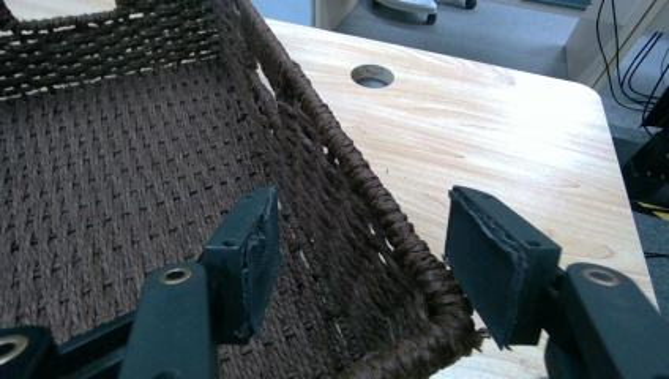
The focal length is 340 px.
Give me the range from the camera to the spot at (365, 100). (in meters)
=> Approx. 0.36 meters
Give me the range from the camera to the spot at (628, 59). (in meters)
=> Approx. 1.28 meters
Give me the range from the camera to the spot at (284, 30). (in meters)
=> Approx. 0.45 meters
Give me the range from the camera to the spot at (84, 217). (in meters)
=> Approx. 0.24 meters
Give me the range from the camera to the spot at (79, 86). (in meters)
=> Approx. 0.33 meters
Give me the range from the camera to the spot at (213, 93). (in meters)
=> Approx. 0.33 meters
